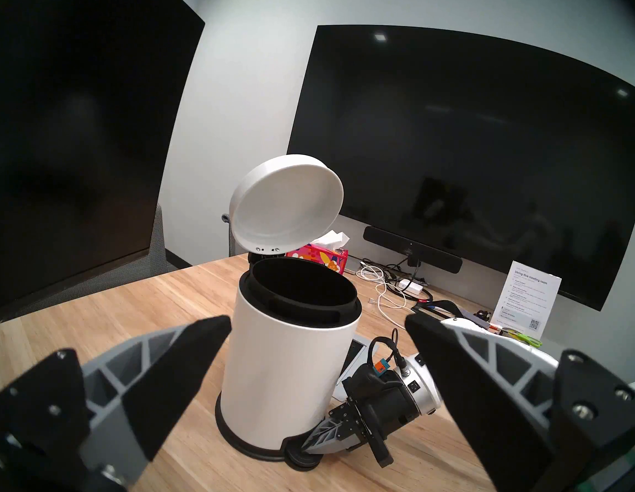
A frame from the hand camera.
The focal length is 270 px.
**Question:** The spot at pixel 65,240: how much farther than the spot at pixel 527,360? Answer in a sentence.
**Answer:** Along the viewing axis, the spot at pixel 65,240 lies beyond the spot at pixel 527,360 by 0.181 metres.

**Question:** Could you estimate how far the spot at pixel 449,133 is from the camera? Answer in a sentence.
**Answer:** The z-distance from the camera to the spot at pixel 449,133 is 1.083 metres.

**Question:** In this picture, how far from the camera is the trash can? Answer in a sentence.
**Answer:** The estimated depth of the trash can from the camera is 0.301 metres.

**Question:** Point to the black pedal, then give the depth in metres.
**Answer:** 301,456, 0.340 metres

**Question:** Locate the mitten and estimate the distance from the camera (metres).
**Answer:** I'd need a view that shows the mitten, and this one doesn't.

